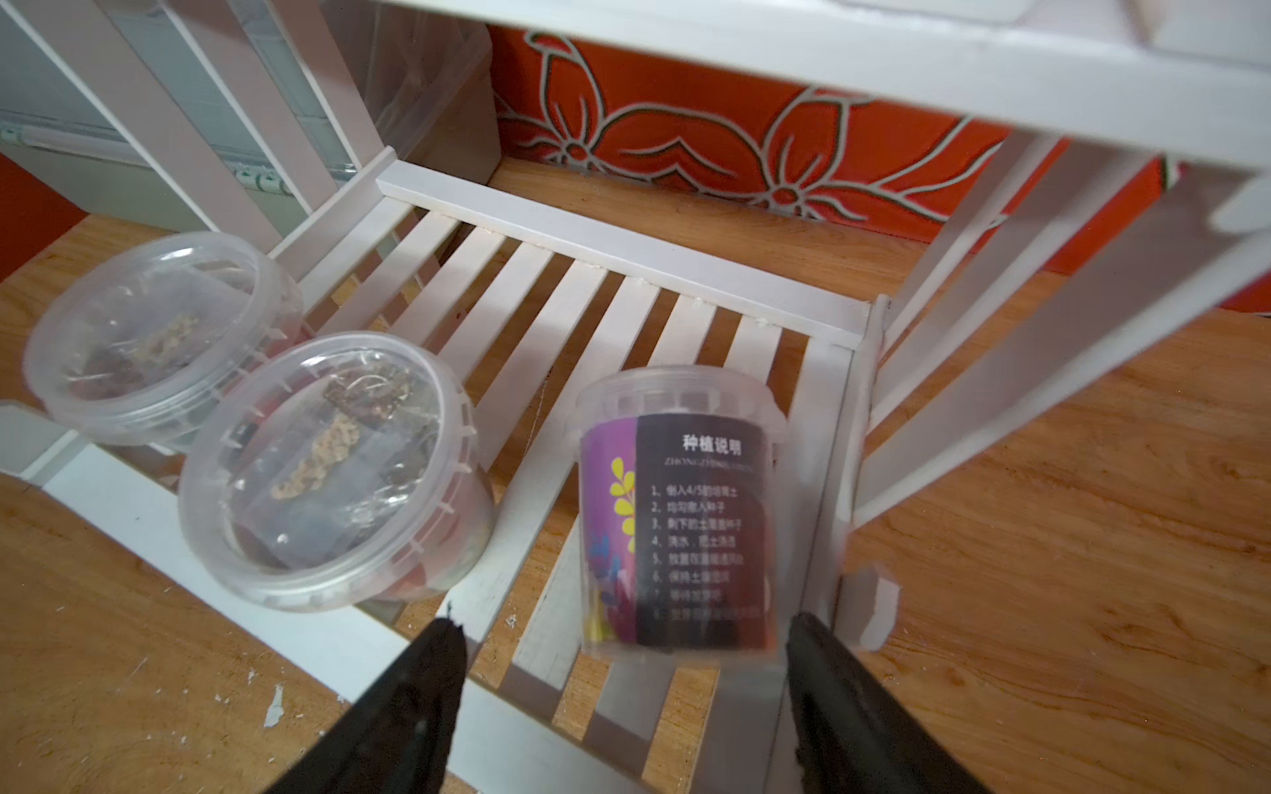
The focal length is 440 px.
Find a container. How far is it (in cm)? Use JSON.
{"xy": [337, 503], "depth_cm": 11.2}
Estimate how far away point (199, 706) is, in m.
0.255
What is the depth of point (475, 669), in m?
0.261
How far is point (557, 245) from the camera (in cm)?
23.6
